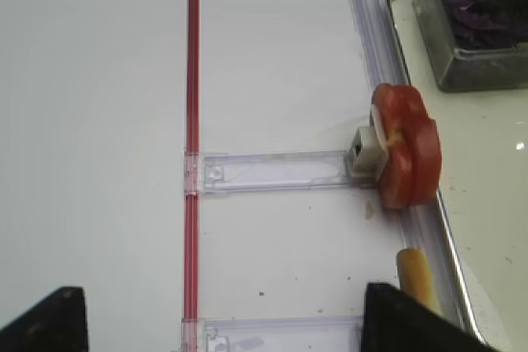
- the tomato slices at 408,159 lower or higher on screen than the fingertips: higher
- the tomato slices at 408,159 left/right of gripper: right
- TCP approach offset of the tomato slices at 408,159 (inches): 8
